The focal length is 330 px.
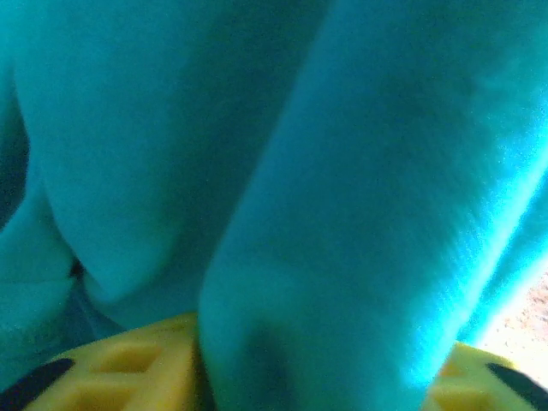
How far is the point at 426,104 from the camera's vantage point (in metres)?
0.050

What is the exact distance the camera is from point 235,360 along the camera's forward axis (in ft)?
0.201

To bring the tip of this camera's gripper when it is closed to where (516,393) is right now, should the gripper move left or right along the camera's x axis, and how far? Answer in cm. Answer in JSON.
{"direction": "right", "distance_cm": 3.9}

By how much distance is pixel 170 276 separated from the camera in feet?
0.324

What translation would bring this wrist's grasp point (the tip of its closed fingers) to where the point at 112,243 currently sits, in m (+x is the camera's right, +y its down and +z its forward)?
(-0.047, -0.023, 0.001)

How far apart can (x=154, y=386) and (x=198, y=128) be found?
5.6 centimetres

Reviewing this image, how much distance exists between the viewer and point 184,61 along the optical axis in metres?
0.076

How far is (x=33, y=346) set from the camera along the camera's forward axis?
0.106 m

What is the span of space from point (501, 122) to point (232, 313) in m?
0.053

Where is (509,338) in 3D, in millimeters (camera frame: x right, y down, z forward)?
(146, 83, 204)

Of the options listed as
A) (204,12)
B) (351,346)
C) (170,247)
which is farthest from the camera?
(170,247)

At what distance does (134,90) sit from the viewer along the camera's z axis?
0.080 m

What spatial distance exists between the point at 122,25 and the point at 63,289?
0.273 feet

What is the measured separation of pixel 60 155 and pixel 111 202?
19 mm

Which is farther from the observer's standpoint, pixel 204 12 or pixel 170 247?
pixel 170 247

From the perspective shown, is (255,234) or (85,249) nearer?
(255,234)

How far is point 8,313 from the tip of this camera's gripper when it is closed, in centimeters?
8.1

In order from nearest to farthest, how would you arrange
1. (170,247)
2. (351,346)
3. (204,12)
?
(351,346) < (204,12) < (170,247)

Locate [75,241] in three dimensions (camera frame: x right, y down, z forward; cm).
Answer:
(-5.7, 1.1, 9.6)

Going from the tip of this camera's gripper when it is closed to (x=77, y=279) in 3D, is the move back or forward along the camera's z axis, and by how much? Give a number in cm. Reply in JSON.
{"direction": "forward", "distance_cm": 1.8}

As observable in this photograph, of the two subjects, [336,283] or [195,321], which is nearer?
[336,283]

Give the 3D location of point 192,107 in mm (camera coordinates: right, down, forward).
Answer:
(-20, -23, 80)

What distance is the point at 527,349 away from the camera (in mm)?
204

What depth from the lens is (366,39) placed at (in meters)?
0.054

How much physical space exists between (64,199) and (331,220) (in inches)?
3.03

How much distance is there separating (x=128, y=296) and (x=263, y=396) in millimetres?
60

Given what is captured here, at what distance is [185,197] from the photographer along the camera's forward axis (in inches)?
3.51
